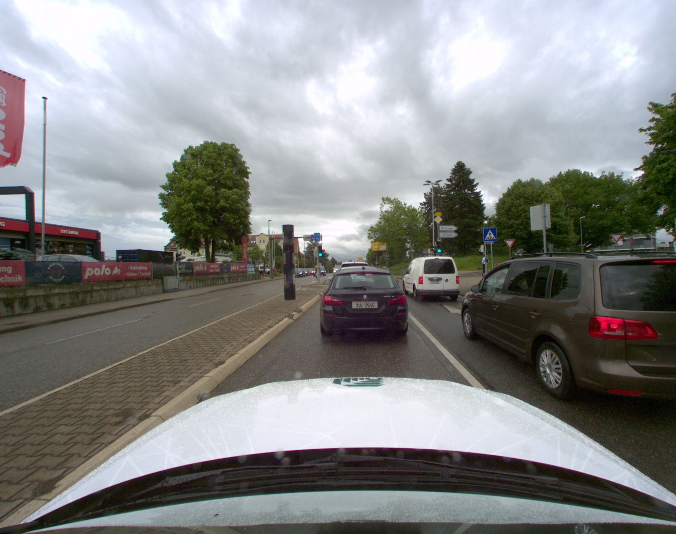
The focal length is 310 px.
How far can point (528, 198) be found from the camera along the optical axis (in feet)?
180

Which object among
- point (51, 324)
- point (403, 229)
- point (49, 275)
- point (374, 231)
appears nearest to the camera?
point (51, 324)

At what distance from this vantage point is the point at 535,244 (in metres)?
48.9

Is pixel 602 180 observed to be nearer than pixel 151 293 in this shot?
No

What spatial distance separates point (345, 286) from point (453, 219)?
56085 millimetres

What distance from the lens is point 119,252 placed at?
111 ft

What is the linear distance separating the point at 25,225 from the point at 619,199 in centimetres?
8960

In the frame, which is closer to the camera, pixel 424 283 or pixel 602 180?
pixel 424 283

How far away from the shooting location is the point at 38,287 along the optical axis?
44.7 ft

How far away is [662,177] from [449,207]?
1538 inches

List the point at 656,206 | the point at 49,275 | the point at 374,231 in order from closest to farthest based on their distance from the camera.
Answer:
the point at 49,275 → the point at 656,206 → the point at 374,231

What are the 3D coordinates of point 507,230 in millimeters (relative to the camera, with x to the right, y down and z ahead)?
(28387, -5998, 49413)

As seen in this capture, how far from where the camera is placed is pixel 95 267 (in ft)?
51.7

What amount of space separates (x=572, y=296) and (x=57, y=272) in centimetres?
1782

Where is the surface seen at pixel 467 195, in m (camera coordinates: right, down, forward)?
(24.80, -13.48, 56.62)

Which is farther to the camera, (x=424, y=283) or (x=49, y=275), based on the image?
(x=49, y=275)

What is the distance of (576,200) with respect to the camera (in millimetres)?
59533

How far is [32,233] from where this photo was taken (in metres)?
29.2

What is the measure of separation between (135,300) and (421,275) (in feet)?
48.1

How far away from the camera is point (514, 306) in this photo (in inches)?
164

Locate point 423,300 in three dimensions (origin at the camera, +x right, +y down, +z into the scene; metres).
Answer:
(3.50, 1.33, 12.30)

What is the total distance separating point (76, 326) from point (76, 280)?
6617 millimetres

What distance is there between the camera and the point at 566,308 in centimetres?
315
